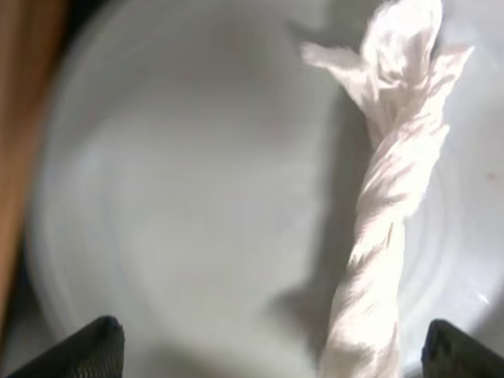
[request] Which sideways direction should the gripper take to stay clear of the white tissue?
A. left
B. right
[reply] A
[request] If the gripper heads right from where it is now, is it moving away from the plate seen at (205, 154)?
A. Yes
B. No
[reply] A
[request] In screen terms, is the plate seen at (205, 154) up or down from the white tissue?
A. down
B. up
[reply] A
